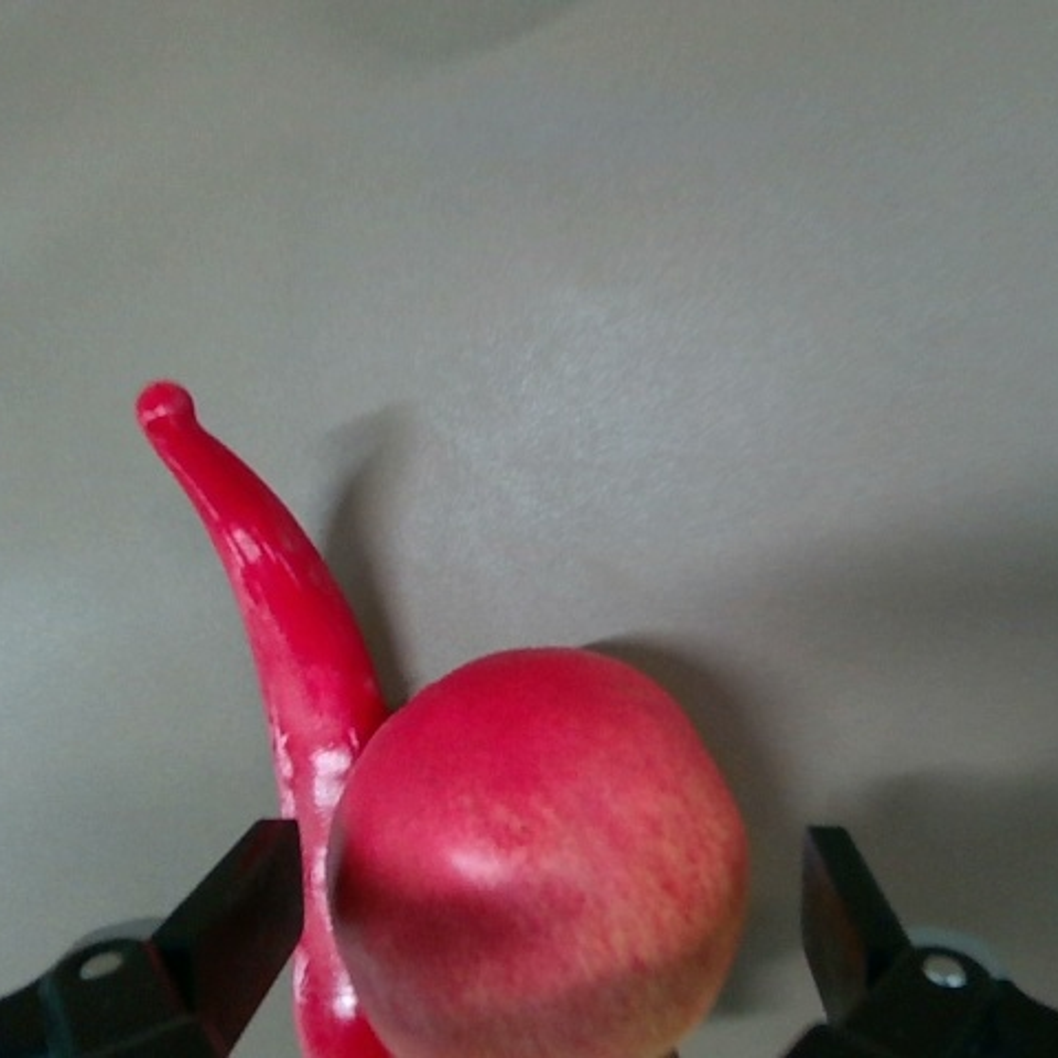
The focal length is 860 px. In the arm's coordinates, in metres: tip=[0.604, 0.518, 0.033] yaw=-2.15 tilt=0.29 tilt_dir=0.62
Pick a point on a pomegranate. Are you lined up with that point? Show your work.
Pomegranate: pixel (543, 849)
Going straight down, the gripper lands at: (559, 842)
Error right in the image ~ 0.010 m
Error up in the image ~ 0.012 m
Image right, in the arm's axes = (cos(yaw), sin(yaw)) = (cos(-2.15), sin(-2.15)) = (-0.547, -0.837)
Image up, in the arm's axes = (-sin(yaw), cos(yaw)) = (0.837, -0.547)
Move = error right * image right + error up * image up = 0.010 * (-0.547, -0.837) + 0.012 * (0.837, -0.547) = (0.005, -0.015) m
Goal = tip + move = (0.604, 0.518) + (0.005, -0.015) = (0.609, 0.503) m
Distance to move = sqrt(0.005**2 + (-0.015)**2) = 0.016 m
Lined up (within 0.02 m)? 0.016 < 0.02, so yes
